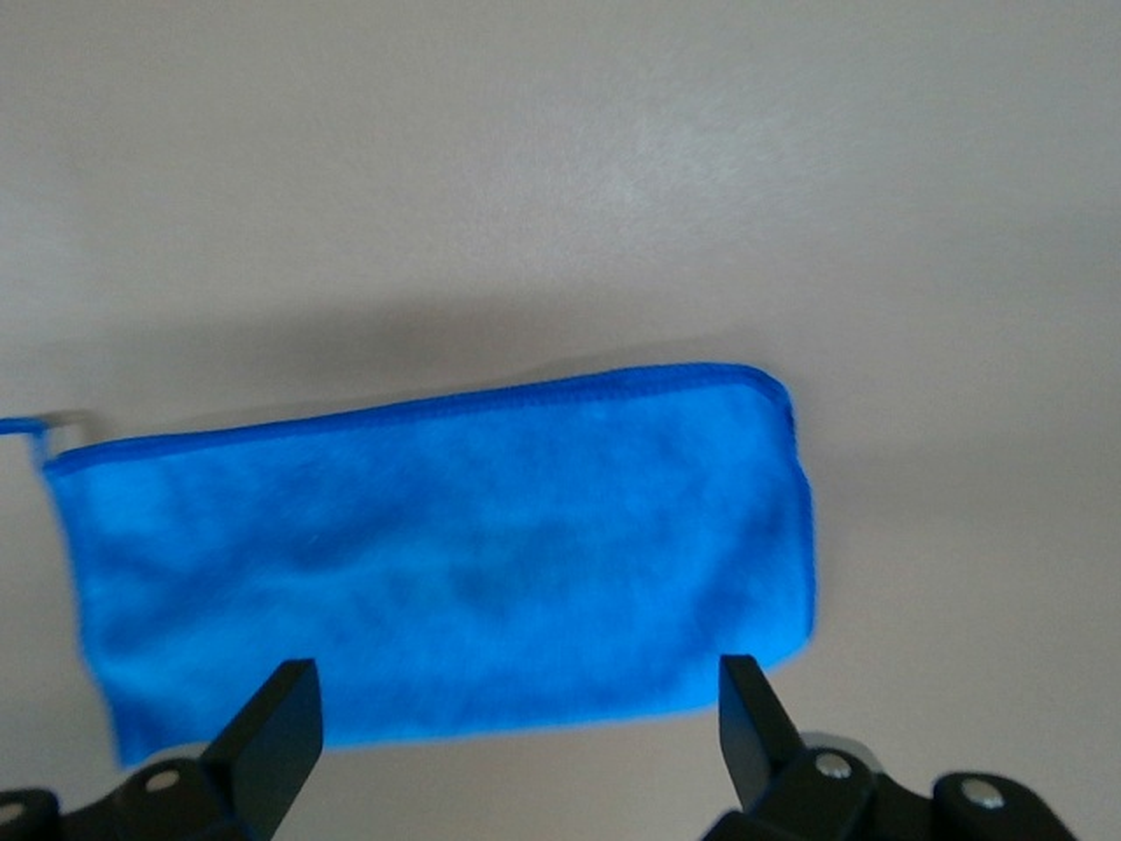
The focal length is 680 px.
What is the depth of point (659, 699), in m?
0.294
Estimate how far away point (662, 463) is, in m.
0.270
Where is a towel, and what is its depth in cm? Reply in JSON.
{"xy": [437, 577], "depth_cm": 28.0}
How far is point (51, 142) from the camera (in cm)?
24.1
